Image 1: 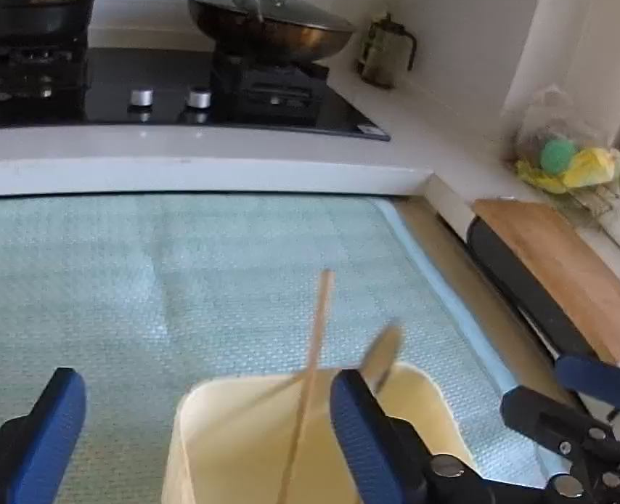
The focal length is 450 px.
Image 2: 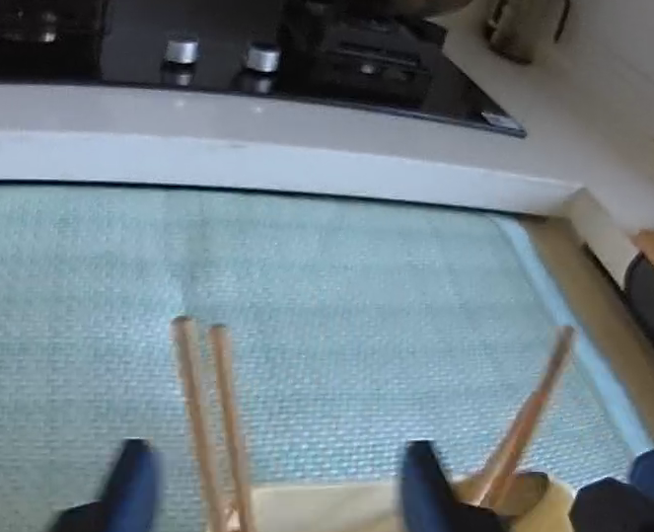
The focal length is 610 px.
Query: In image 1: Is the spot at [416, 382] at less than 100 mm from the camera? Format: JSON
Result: {"result": false}
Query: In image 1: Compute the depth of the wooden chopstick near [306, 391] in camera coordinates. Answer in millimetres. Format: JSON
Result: {"result_mm": 255}
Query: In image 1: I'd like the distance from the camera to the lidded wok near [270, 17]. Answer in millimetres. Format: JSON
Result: {"result_mm": 627}
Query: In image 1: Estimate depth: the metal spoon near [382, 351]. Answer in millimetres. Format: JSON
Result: {"result_mm": 265}
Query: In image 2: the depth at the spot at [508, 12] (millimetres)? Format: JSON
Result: {"result_mm": 1020}
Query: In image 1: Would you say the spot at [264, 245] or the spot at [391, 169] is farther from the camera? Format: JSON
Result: {"result": "spot at [391, 169]"}
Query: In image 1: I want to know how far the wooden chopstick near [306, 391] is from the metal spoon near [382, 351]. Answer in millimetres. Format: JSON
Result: {"result_mm": 51}
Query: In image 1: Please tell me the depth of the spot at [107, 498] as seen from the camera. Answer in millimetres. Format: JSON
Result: {"result_mm": 258}
